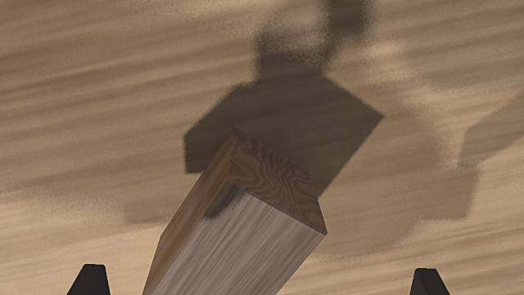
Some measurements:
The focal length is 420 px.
From the camera, how far is the block in cm? Format: JSON -> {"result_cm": 13.4}
Based on the hand-eye camera, up or down to aim at the surface at 163,78? Format: JSON -> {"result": "up"}
What's the forward offset of the surface at 104,165 from the fingertips along the tool axis in cm? Format: JSON -> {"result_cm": 4.8}
Lateral offset direction of the surface at 385,292 relative to the TCP: left or right? Format: JSON -> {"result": "right"}
Vertical offset of the block w.r.t. gripper axis, tool frame. Use cm. Format: JSON Use signs: + is down. -> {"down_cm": -2.2}
I want to know how far the surface at 163,78 is from the camera. Use cm. Format: JSON -> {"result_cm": 16.1}
Where does the block sit laterally compared with the fingertips in cm? Format: JSON Positive means left. -> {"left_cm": 0.7}
